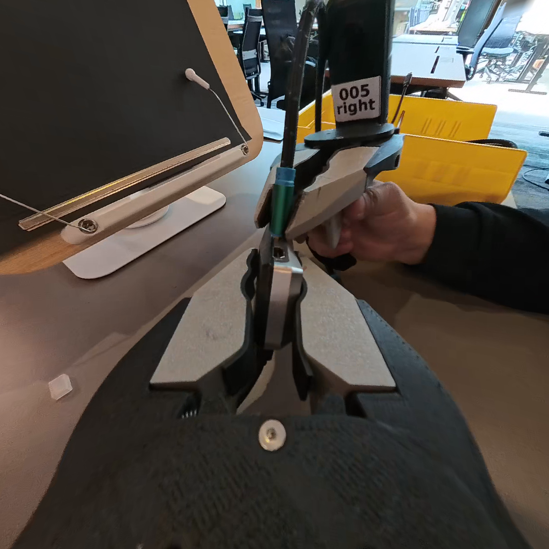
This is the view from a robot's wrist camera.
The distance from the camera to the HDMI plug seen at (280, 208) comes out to 121 millimetres.
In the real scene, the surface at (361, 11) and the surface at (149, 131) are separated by 193 millimetres, point to point.
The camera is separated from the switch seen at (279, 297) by 94 millimetres.
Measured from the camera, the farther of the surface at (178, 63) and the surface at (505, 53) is the surface at (505, 53).
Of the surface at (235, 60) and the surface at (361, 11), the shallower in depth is the surface at (361, 11).
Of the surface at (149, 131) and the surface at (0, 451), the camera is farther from the surface at (149, 131).
